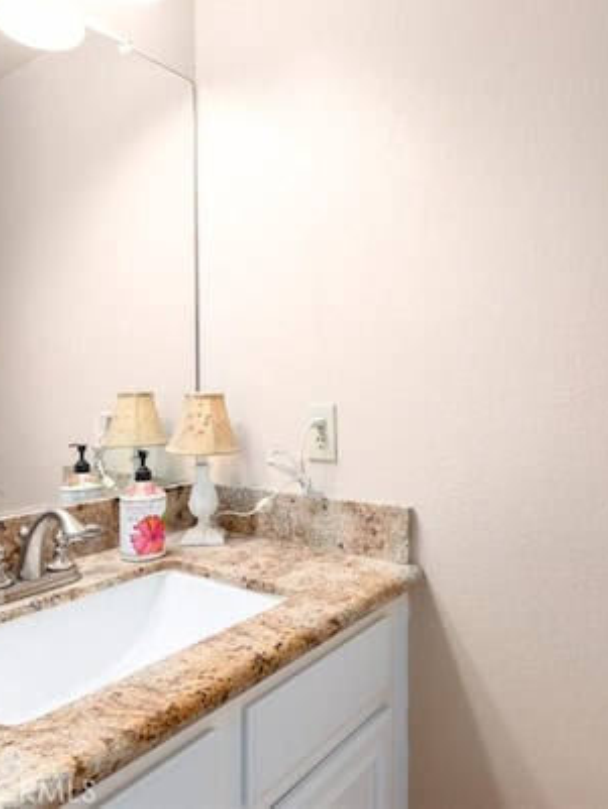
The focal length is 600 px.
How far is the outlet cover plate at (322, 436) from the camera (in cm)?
124.9
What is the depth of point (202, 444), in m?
1.28
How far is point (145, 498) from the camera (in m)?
1.19
